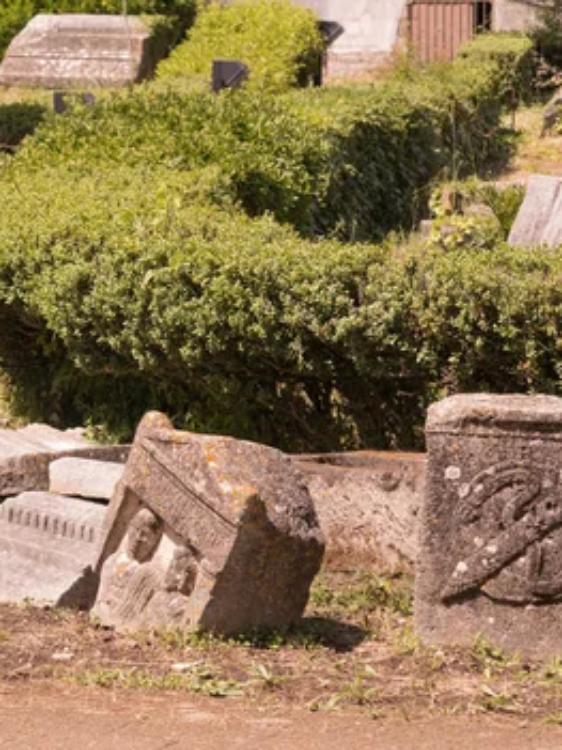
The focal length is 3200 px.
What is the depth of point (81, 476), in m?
13.096
